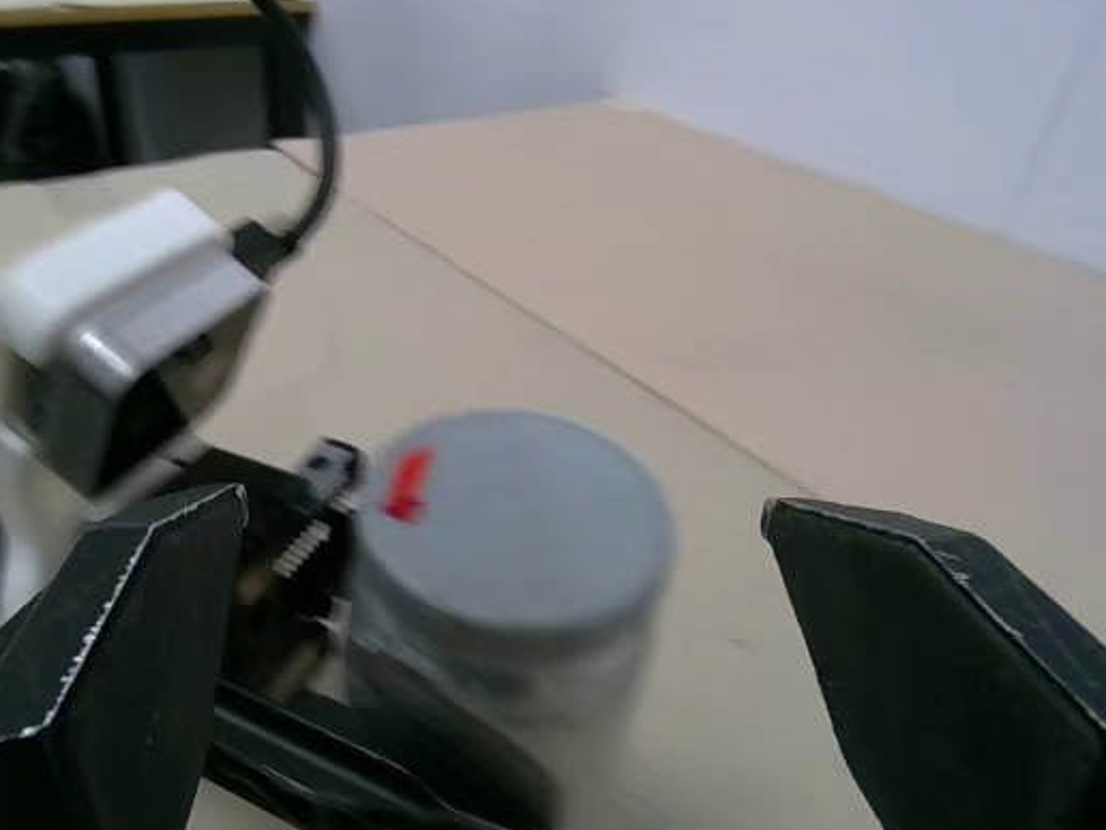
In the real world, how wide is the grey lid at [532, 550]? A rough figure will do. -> 54 millimeters
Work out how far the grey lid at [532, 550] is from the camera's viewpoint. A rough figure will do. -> 142 millimeters
